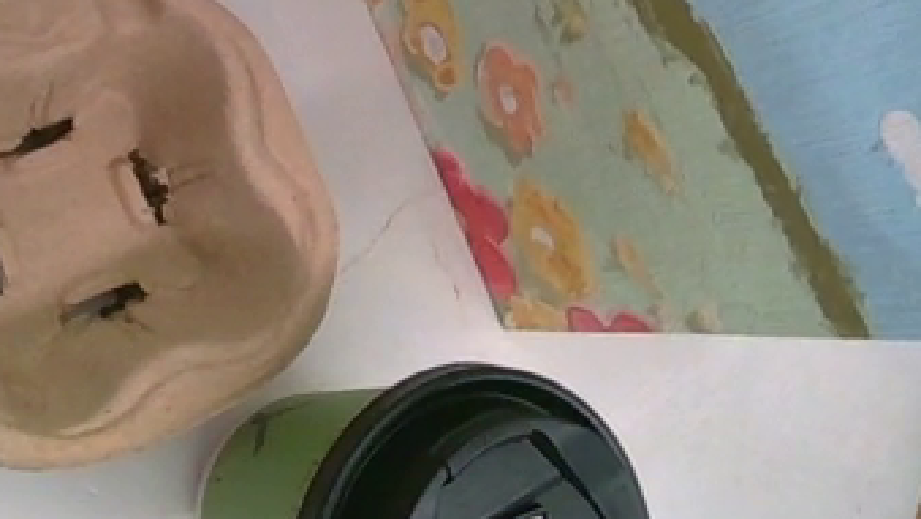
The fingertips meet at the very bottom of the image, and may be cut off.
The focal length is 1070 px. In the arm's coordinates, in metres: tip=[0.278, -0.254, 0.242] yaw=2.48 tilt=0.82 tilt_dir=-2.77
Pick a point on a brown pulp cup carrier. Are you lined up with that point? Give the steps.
Brown pulp cup carrier: at (80, 218)
Where the gripper would land, going straight down: (26, 422)
Gap right in the image ≈ 0.018 m
Gap up in the image ≈ 0.050 m
Image right, in the arm's axes = (cos(yaw), sin(yaw)) = (cos(2.48), sin(2.48)) = (-0.789, 0.614)
Image up, in the arm's axes = (-sin(yaw), cos(yaw)) = (-0.614, -0.789)
Move = gap right · image right + gap up · image up = 0.018 · (-0.789, 0.614) + 0.050 · (-0.614, -0.789) = (-0.045, -0.028) m
Target = tip + move = (0.278, -0.254) + (-0.045, -0.028) = (0.233, -0.282) m
Length of the move = √((-0.045)² + (-0.028)²) = 0.053 m
Lined up (within 0.02 m)? 0.053 ≥ 0.02, so no
